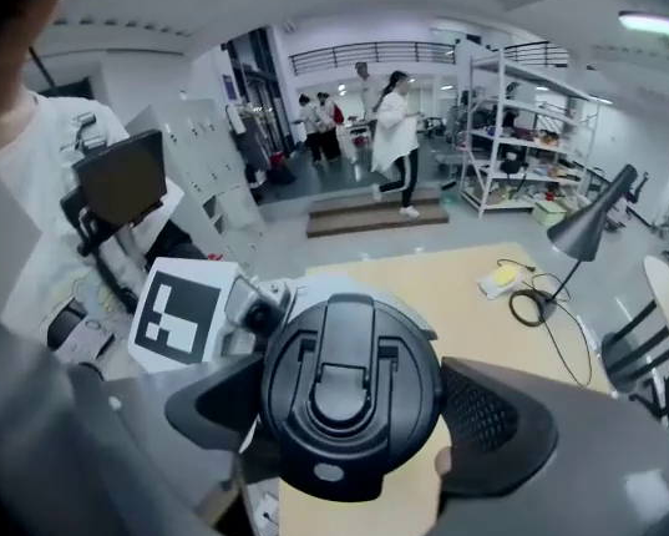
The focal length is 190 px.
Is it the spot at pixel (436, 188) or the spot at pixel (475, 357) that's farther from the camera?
the spot at pixel (436, 188)
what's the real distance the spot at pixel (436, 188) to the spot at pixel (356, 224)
about 4.2 feet
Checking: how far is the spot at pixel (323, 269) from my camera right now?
about 2.5 feet
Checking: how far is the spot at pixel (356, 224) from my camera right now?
about 6.9 feet
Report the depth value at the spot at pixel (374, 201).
about 7.3 feet
